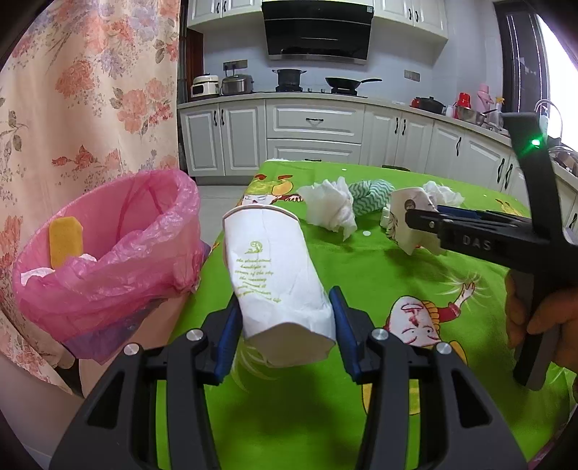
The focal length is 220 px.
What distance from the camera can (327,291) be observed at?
0.635 feet

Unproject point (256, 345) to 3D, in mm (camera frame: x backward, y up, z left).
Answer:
(-91, -48, 14)

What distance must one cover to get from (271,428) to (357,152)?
1.758m

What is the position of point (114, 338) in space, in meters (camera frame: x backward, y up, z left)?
(-0.108, -0.069, 0.121)

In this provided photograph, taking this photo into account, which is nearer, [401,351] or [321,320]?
[401,351]

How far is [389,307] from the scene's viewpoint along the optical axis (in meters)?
0.176

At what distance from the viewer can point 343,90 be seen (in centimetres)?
149.4

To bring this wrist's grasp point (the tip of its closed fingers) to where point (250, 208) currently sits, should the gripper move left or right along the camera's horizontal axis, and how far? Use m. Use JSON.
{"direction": "left", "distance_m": 0.024}

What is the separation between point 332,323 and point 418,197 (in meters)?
0.160

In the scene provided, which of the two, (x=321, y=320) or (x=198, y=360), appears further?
(x=321, y=320)

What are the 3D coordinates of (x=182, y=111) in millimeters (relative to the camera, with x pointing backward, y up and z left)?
(-1513, 1070, 891)

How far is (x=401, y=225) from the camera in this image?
0.205m

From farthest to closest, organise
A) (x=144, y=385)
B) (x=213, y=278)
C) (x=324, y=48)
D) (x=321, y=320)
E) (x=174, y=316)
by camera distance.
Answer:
(x=324, y=48) > (x=213, y=278) > (x=174, y=316) > (x=321, y=320) > (x=144, y=385)

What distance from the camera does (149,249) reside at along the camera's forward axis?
0.121 m

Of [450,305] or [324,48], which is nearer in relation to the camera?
[450,305]

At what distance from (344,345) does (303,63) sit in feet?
7.472

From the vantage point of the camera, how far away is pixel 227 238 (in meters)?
0.127

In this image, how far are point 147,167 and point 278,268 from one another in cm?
52.5

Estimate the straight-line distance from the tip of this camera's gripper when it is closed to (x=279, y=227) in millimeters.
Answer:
42

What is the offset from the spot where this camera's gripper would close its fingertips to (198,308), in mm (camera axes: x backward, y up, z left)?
(-47, -27, 79)

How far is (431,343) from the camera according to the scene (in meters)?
0.142

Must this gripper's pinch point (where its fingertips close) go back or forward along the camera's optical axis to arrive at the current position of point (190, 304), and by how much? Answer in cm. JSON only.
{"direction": "forward", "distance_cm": 5.0}

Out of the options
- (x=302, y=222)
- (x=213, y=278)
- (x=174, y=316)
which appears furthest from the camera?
(x=302, y=222)

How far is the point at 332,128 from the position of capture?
149.9 cm

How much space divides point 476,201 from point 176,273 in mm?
567

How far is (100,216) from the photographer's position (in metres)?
0.248

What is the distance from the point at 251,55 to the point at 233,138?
0.970 metres
